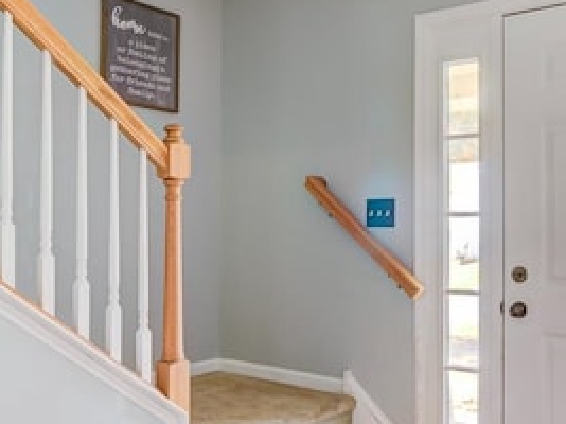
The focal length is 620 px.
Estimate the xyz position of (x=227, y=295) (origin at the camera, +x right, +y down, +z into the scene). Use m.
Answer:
(-0.27, 0.46, 3.55)

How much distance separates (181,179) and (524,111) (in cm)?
127

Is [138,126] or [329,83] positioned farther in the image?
[329,83]

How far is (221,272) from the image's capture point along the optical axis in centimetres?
359

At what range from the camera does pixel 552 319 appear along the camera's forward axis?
7.16ft

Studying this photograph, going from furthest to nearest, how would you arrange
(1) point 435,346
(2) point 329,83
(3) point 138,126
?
(2) point 329,83, (1) point 435,346, (3) point 138,126

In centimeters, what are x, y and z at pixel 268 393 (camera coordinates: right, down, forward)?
(-5, 86, 302)

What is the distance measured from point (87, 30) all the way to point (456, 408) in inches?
92.5

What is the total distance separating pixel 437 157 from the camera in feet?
8.36

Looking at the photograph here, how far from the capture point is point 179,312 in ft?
7.37

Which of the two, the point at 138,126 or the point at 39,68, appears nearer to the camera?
the point at 138,126

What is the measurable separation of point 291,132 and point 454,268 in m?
1.14

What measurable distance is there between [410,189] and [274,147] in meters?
0.90

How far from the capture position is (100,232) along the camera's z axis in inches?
125

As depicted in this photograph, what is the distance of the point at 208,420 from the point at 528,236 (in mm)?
1479

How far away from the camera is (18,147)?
291 cm

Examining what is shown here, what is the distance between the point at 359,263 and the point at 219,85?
53.4 inches

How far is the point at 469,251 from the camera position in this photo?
2.47 meters

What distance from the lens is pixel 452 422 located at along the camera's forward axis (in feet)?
8.27

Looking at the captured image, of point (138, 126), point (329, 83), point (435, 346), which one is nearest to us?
point (138, 126)

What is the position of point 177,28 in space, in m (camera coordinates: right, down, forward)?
(-0.50, -0.93, 3.42)

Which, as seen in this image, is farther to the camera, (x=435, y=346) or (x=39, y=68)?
(x=39, y=68)

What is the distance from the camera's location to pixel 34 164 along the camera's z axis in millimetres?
2964
